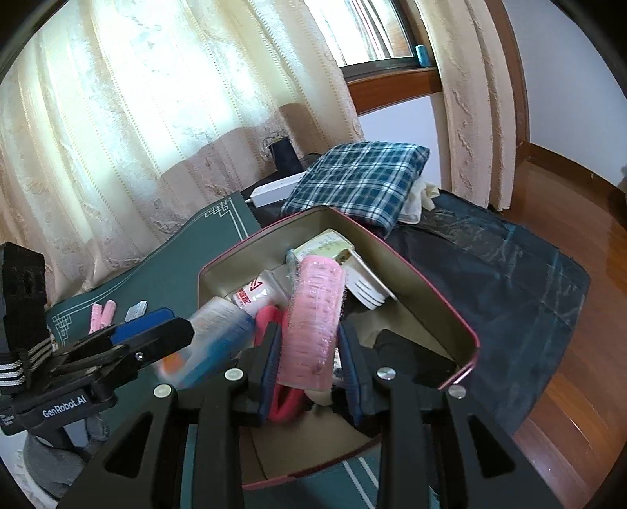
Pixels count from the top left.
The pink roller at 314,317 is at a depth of 11 centimetres.
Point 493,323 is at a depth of 16 centimetres.
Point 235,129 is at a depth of 51 centimetres.
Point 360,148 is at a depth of 33 centimetres.
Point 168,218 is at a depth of 54 centimetres.
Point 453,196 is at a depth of 29 centimetres.
